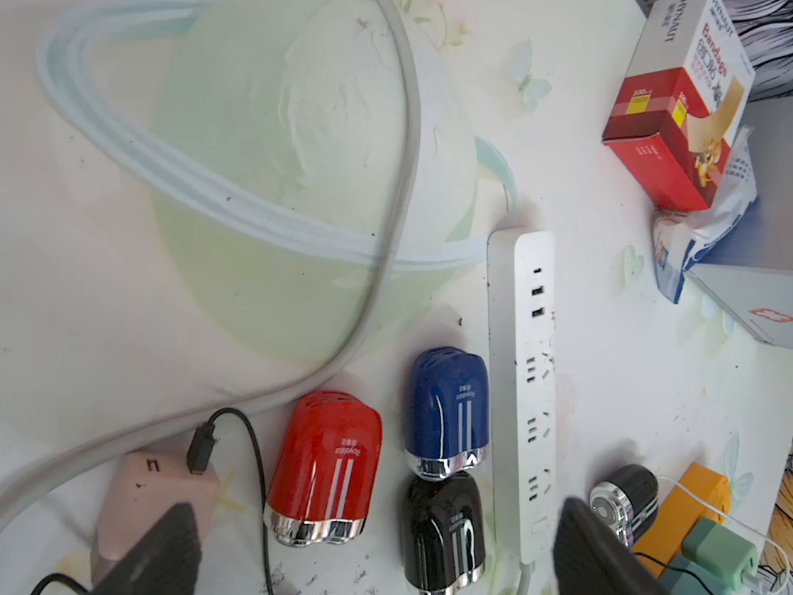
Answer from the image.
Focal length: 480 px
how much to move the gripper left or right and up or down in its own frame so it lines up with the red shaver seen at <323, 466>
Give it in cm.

2.9 left and 10.4 down

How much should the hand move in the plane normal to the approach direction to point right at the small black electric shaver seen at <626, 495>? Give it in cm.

20.7 right and 26.0 down

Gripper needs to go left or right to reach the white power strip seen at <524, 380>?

right

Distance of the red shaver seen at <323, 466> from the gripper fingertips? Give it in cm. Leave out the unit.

15.2

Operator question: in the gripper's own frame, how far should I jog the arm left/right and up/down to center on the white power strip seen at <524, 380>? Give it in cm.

9.6 right and 12.4 down

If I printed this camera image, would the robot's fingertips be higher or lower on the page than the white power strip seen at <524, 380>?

lower

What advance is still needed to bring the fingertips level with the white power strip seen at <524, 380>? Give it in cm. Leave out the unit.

19.0

